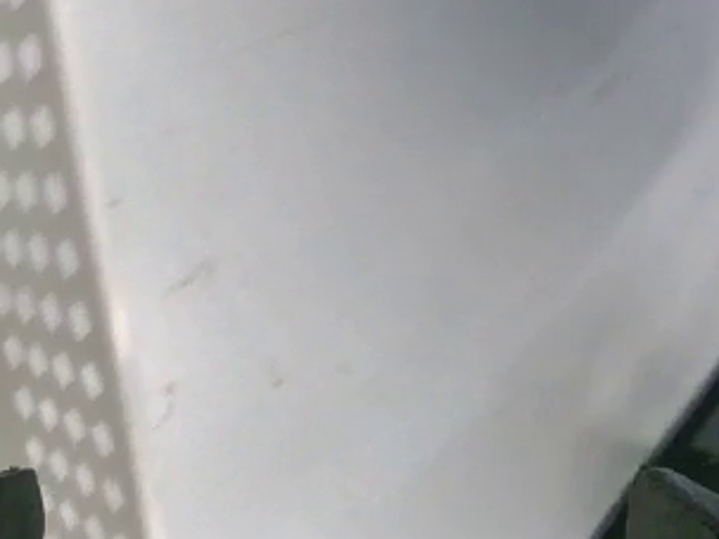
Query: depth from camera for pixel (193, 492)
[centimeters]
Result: 34.8 centimetres
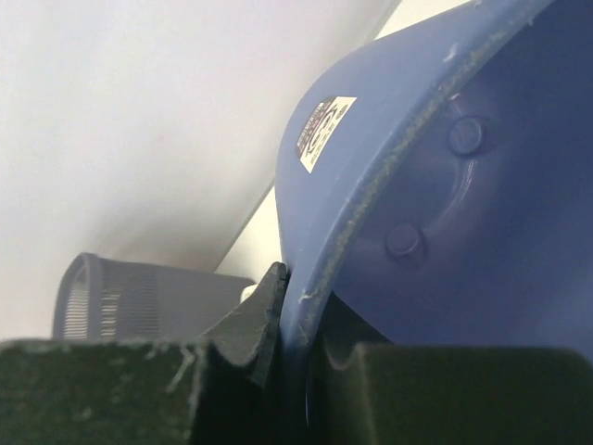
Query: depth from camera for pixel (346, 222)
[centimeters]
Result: 7.8 centimetres
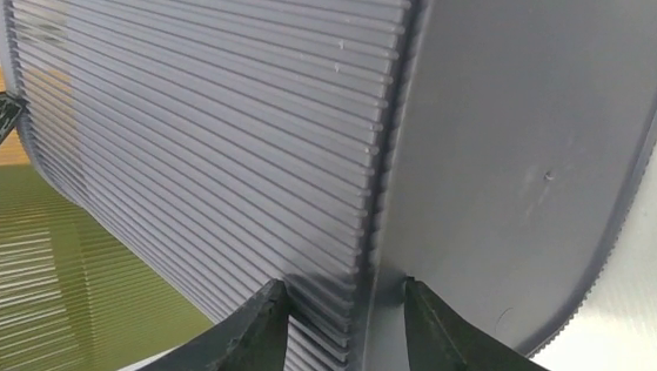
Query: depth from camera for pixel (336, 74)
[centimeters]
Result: 12.4 centimetres
